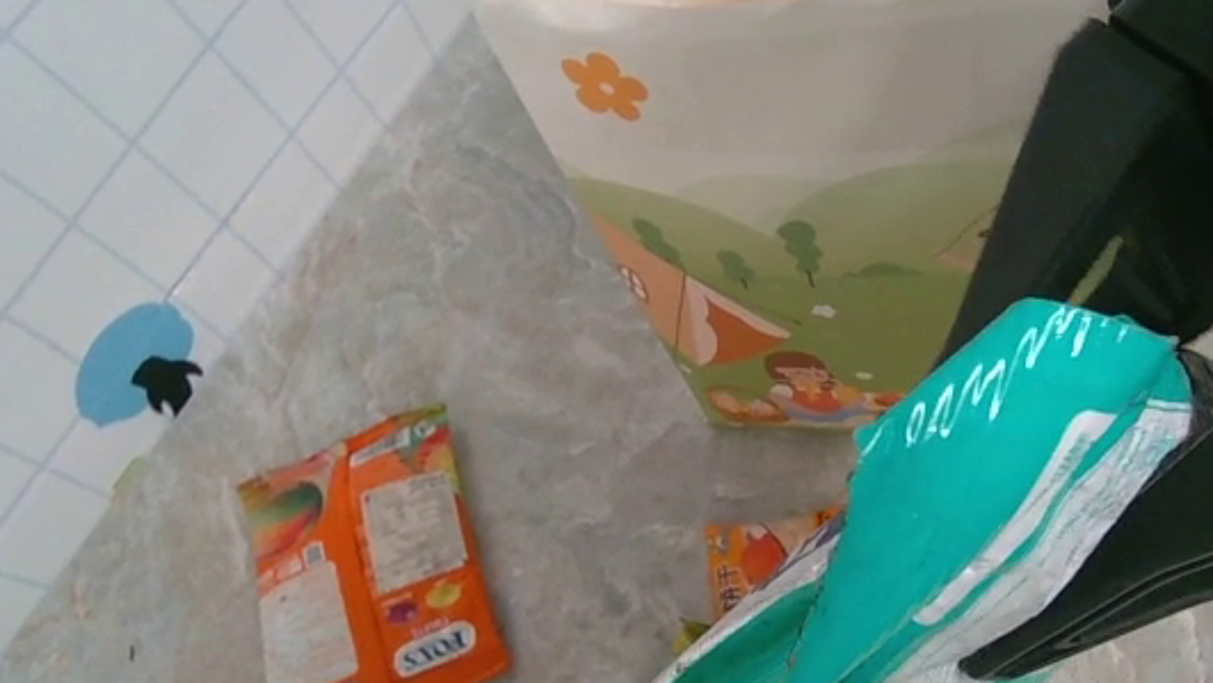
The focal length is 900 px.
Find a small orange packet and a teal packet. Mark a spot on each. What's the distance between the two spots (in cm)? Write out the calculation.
Small orange packet: at (378, 624), depth ~ 46.1 cm
Teal packet: at (987, 485), depth ~ 8.6 cm
Difference across the image ~ 21.3 cm
Depth difference = 46.1 - 8.6 = 37.5 cm
Straight-line distance = sqrt(difference across the image**2 + depth difference**2) = sqrt(21.3**2 + 37.5**2) = 43.1 cm
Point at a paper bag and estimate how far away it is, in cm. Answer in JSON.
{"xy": [789, 165], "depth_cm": 25.9}
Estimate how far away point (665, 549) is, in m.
0.46
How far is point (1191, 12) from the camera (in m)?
0.11
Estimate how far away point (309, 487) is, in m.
0.50
